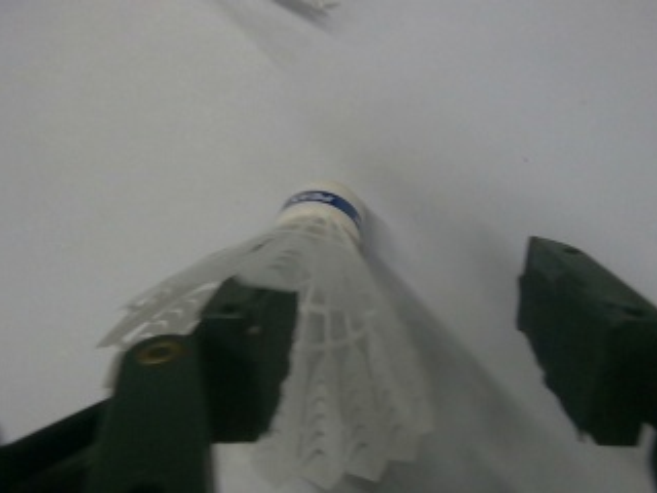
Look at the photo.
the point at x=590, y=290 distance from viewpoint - 7.4cm
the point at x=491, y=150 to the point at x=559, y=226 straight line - 3.8cm
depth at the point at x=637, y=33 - 17.7cm
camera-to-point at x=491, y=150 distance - 16.2cm
